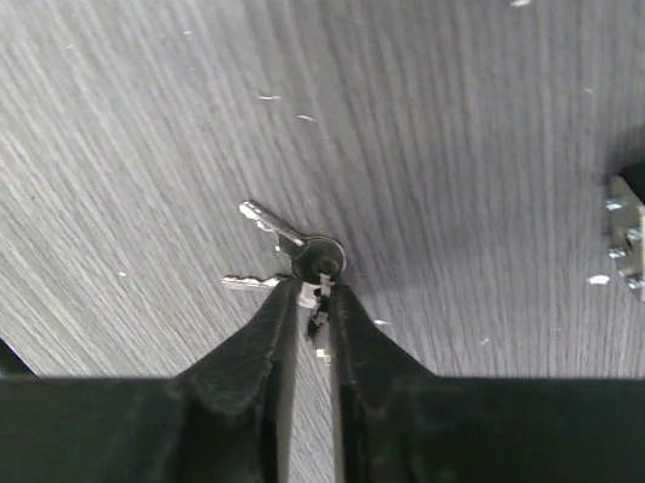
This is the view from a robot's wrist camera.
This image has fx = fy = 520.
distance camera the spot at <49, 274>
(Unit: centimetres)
15.7 centimetres
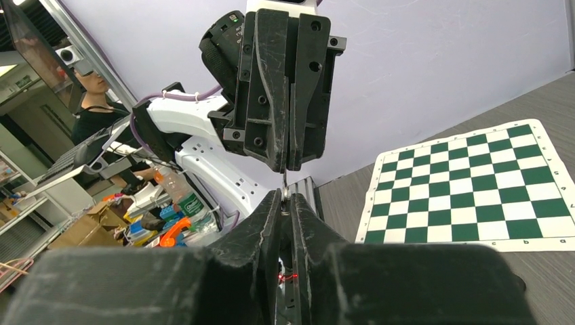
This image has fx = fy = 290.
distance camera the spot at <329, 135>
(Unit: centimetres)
79.8 centimetres
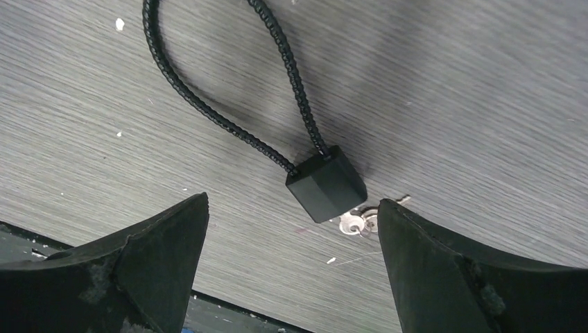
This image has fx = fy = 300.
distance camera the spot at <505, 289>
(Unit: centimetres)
5.7 centimetres
